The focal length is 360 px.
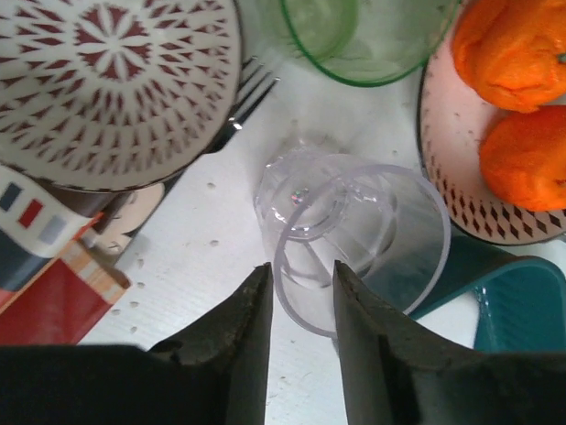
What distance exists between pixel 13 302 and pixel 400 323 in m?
0.20

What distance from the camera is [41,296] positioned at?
192 millimetres

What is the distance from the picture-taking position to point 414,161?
24.4 centimetres

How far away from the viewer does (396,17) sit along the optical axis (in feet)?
0.66

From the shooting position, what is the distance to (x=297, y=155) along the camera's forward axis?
0.719ft

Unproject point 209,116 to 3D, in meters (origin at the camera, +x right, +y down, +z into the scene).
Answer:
(-0.031, -0.041, 0.152)

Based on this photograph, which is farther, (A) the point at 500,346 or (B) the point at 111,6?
(A) the point at 500,346

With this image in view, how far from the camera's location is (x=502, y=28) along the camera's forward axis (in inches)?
6.92

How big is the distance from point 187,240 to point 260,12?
5.32 inches

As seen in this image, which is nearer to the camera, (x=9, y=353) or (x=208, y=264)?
(x=9, y=353)

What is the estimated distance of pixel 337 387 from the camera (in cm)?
30.6

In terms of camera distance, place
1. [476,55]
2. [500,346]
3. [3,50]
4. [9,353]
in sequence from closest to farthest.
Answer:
[9,353] → [3,50] → [476,55] → [500,346]

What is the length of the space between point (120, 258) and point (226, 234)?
6.6cm

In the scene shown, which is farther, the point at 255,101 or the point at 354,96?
the point at 354,96

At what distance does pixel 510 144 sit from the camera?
22.1cm

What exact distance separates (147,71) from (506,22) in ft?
0.58

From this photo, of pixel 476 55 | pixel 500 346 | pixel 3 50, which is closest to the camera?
pixel 3 50

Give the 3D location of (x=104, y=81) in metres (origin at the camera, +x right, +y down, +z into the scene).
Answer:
(-0.084, -0.062, 0.168)

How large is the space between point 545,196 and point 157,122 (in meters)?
0.23

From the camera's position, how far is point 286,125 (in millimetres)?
213

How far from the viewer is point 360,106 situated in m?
0.22

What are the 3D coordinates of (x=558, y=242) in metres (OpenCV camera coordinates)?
(0.241, 0.026, 0.313)

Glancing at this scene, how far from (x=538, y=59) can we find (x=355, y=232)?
0.12m
